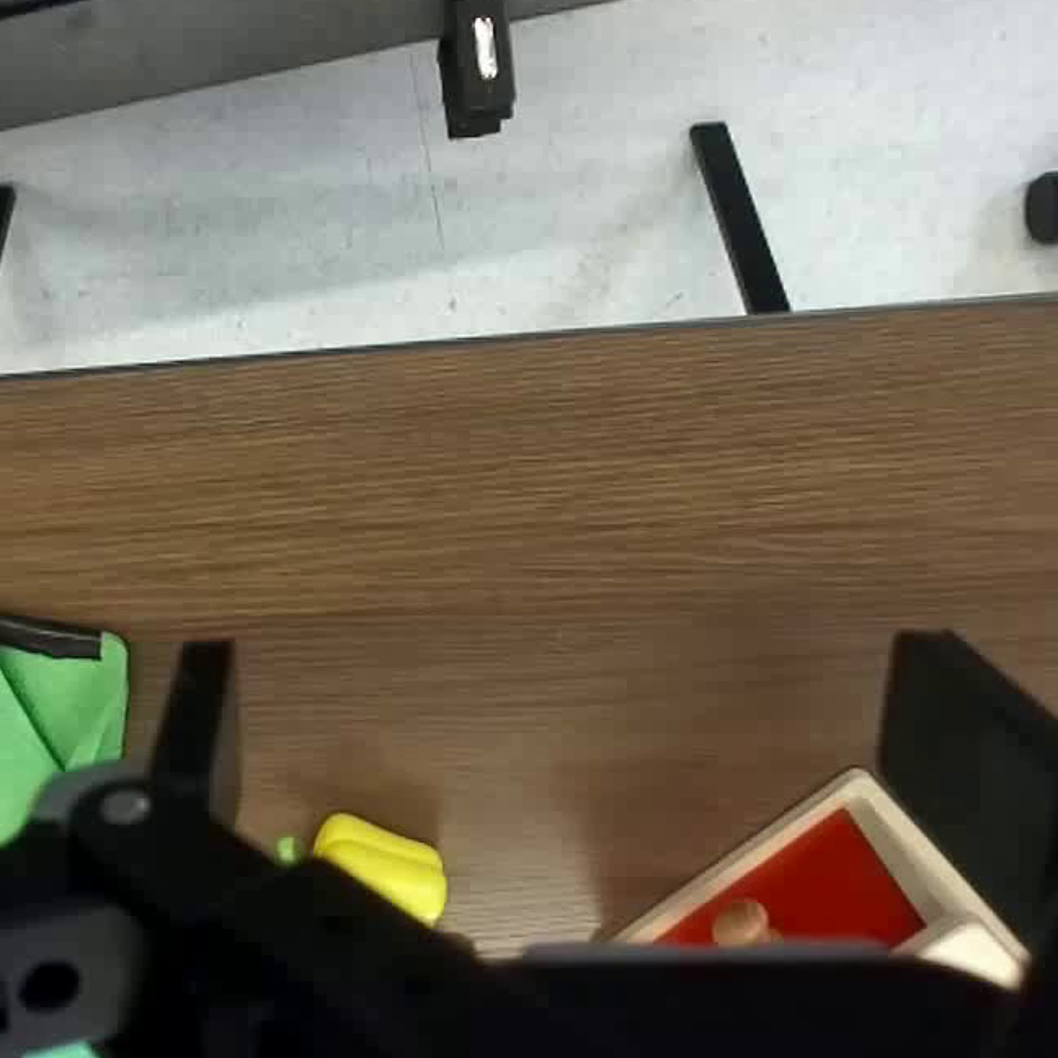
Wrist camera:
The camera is 468 mm above the work surface.
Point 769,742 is 0 mm above the work surface.
